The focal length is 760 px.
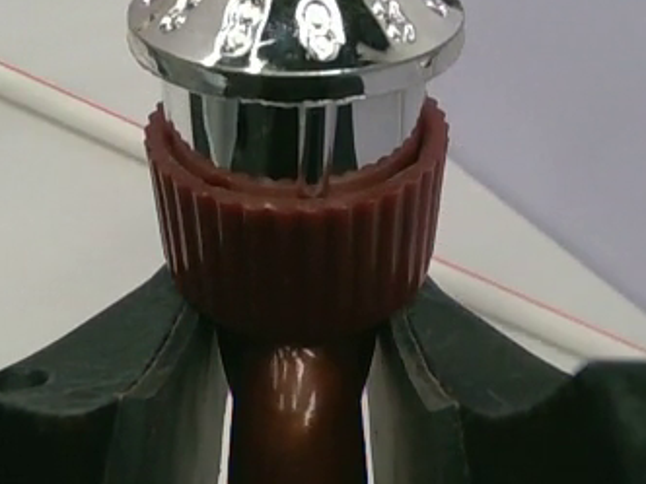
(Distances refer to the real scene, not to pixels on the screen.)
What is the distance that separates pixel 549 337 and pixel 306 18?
56.1 cm

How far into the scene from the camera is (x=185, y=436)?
0.087 metres

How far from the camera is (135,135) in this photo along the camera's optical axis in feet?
1.854

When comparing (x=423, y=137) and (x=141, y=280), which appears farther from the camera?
(x=141, y=280)

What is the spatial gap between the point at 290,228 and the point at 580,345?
561mm

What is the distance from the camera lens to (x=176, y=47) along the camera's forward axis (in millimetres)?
78

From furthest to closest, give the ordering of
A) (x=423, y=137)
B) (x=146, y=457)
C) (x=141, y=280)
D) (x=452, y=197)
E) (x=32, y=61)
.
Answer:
(x=452, y=197) → (x=32, y=61) → (x=141, y=280) → (x=423, y=137) → (x=146, y=457)

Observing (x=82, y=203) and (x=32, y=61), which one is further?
(x=32, y=61)

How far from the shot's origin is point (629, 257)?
0.668 meters

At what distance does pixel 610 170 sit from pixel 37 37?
0.502 meters

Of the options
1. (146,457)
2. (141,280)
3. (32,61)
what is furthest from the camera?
(32,61)

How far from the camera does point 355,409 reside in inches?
4.06

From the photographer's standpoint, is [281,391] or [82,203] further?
[82,203]

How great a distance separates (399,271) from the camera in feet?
0.313

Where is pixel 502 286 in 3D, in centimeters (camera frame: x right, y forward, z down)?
(14.7, 63.6, 3.5)

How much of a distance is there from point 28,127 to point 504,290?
38.3 centimetres

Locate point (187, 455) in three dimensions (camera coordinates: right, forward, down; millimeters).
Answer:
(-15, 89, 24)

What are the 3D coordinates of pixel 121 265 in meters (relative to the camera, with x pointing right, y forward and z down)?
(-0.134, 0.510, 0.015)

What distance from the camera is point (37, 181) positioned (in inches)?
20.91

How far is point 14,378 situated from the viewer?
78 mm

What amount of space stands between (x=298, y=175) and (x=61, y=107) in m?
0.523

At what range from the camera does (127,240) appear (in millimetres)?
526

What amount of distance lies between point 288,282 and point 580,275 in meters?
0.640
